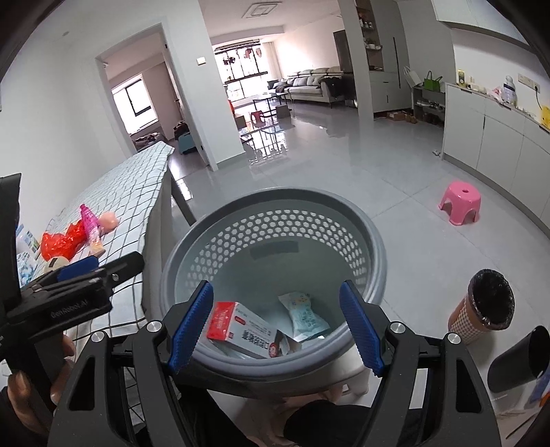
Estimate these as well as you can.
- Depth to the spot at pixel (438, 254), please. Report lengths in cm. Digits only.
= 92.1
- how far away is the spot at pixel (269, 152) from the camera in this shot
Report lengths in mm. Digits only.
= 2343
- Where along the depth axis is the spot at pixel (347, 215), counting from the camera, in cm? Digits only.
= 26.0
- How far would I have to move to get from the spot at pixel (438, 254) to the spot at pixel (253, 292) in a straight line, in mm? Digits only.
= 1080
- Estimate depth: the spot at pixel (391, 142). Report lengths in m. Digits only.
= 2.016
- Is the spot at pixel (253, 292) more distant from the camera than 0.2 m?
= Yes.
